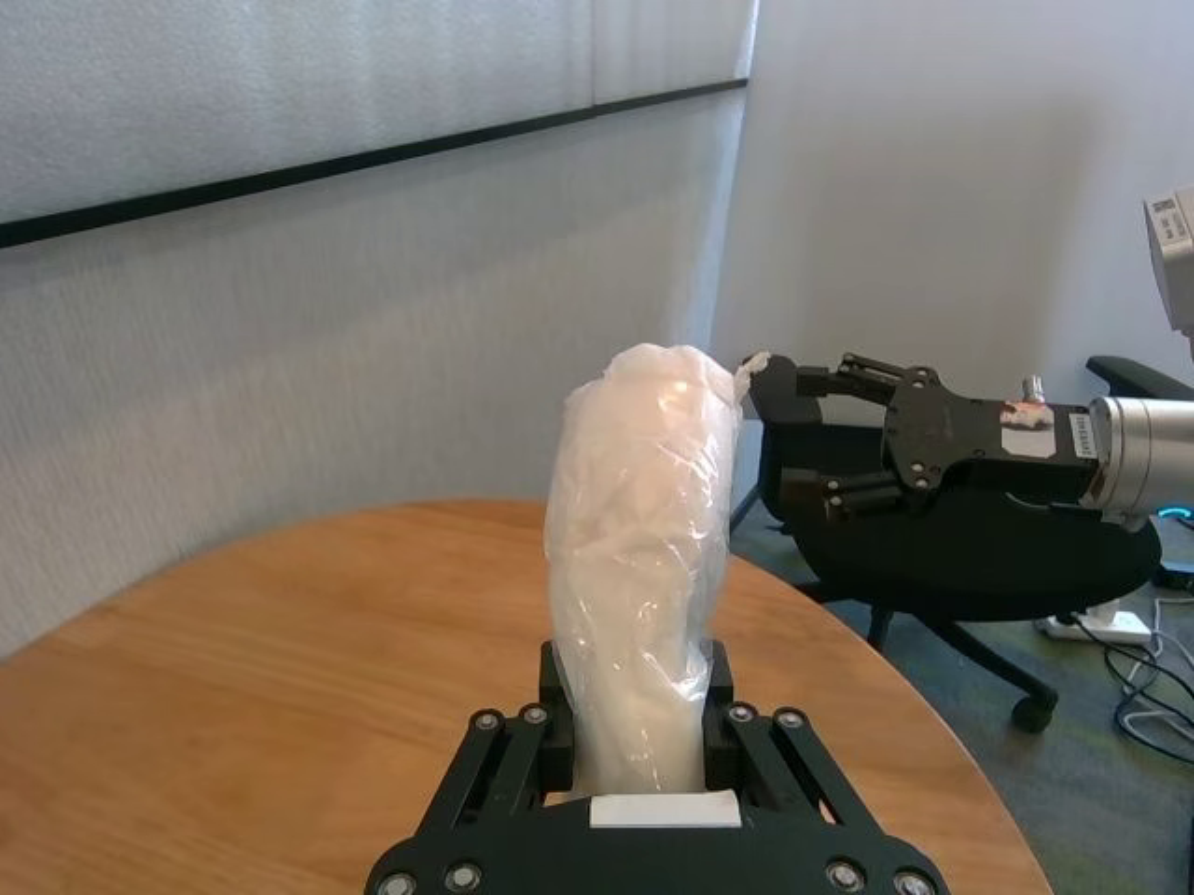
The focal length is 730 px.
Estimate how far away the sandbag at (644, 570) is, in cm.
16.1
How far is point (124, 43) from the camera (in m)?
0.395
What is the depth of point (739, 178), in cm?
114.9
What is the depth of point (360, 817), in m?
0.359
